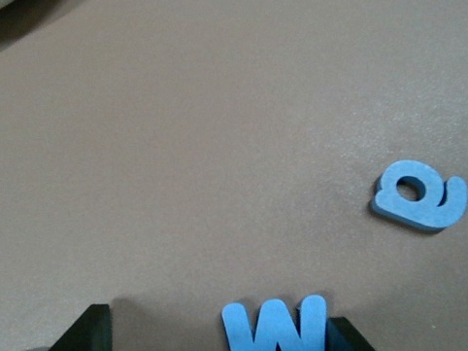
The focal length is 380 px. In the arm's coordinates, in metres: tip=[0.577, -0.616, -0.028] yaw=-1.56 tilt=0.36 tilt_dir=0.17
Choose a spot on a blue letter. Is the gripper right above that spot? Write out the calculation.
Blue letter: at (303, 350)
Where the gripper would land: (221, 326)
Offset right in the picture ≈ 0.034 m
Offset up in the picture ≈ -0.006 m
Picture right, in the arm's axes = (cos(yaw), sin(yaw)) = (cos(-1.56), sin(-1.56)) = (0.011, -1.000)
Picture up, in the arm's axes = (-sin(yaw), cos(yaw)) = (1.000, 0.011)
Move = offset right * picture right + offset up * picture up = 0.034 * (0.011, -1.000) + (-0.006) * (1.000, 0.011) = (-0.006, -0.034) m
New position = tip + move = (0.577, -0.616) + (-0.006, -0.034) = (0.571, -0.650) m
Length of the move = sqrt((-0.006)^2 + (-0.034)^2) = 0.035 m
Lined up (within 0.02 m)? 0.035 >= 0.02, so no
